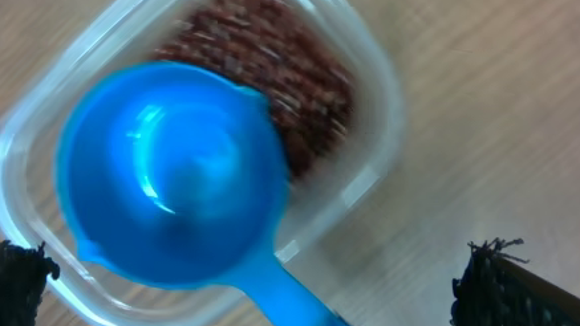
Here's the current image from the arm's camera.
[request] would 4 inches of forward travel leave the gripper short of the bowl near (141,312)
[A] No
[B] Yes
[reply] A
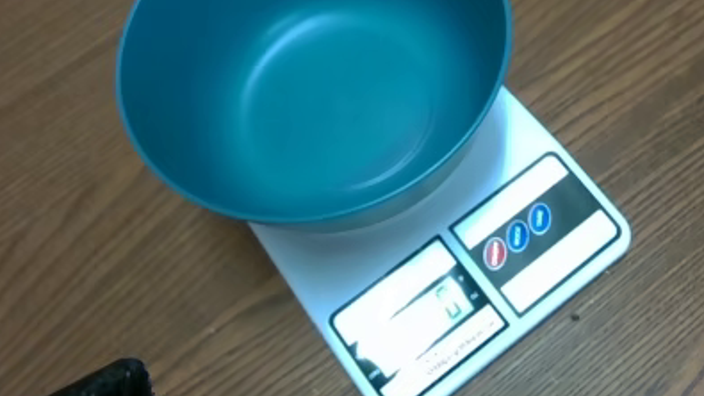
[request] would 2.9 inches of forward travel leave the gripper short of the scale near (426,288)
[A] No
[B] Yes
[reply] B
